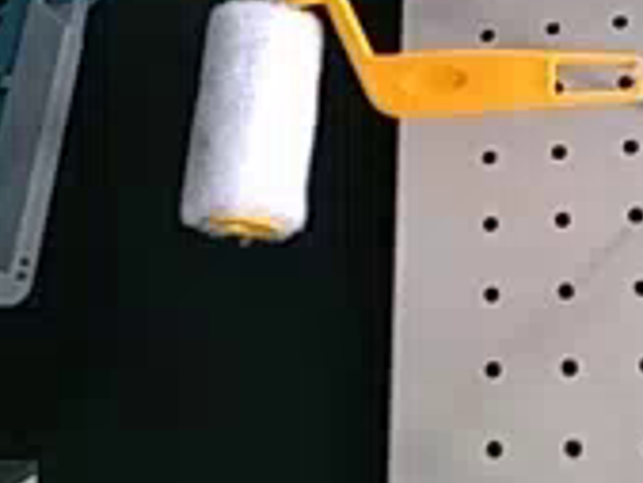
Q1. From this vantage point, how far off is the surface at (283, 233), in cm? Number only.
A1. 29.1

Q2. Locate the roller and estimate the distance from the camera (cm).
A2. (264, 112), 28.3 centimeters

